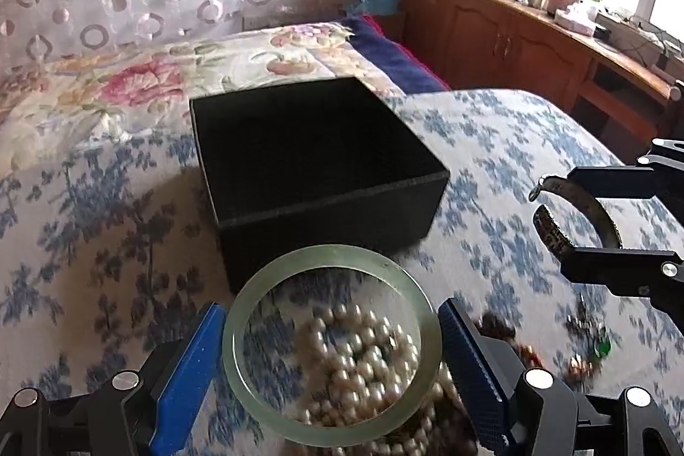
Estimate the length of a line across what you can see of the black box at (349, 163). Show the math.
Physical size ~ 14.5 cm
Opposite edges: (210, 197), (424, 145)
Size in the image = sqrt((424 - 210)**2 + (197 - 145)**2) = 220 px
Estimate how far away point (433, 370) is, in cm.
10.3
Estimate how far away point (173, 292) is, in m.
0.194
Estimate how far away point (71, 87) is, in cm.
92.8
